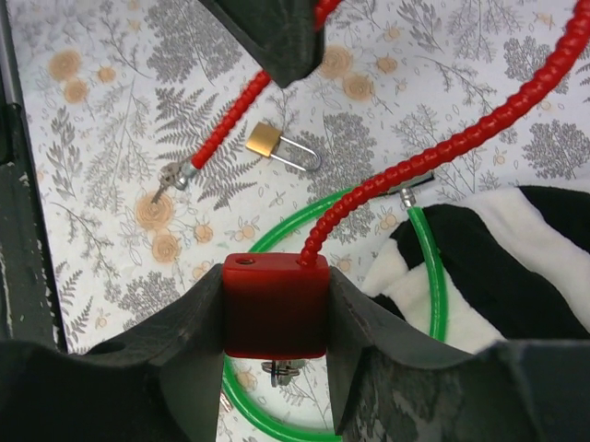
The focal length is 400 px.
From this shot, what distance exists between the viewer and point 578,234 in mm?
303

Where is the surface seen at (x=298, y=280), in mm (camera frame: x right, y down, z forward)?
(1, 18, 121)

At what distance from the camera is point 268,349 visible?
12.4cm

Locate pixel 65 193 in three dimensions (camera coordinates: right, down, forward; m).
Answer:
(-0.238, -0.028, 0.402)

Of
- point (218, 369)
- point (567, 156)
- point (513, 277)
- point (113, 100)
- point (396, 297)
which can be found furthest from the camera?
point (113, 100)

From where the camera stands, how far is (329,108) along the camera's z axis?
40.4cm

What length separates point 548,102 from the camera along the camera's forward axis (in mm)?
389

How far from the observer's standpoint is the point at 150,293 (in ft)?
1.210

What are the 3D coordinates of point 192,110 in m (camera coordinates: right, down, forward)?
(-0.108, -0.117, 0.415)

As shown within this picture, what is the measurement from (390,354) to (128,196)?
1.242 ft

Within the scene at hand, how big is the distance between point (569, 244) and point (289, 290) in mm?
269

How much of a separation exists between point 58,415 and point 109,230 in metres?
0.386

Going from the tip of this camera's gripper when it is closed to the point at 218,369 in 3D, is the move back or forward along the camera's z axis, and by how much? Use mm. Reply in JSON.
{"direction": "back", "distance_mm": 37}

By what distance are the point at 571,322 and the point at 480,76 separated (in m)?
0.245

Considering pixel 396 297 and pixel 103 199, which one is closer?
pixel 396 297

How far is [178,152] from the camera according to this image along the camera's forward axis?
15.90 inches

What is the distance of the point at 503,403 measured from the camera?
3.5cm

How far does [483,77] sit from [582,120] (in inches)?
3.82

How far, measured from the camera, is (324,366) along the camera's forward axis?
343 millimetres

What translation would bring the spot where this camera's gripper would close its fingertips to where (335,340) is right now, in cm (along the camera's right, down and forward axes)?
(1.8, 1.3, -3.8)

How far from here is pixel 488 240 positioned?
0.310 metres

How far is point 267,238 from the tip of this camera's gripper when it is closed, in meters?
0.213

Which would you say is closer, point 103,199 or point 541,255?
point 541,255

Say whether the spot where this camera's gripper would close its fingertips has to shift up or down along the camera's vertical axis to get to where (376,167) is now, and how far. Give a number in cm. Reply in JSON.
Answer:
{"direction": "up", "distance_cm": 7.1}

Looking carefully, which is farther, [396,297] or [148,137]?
[148,137]

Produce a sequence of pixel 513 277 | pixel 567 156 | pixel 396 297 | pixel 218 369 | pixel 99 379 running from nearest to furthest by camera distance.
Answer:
pixel 99 379
pixel 218 369
pixel 513 277
pixel 396 297
pixel 567 156
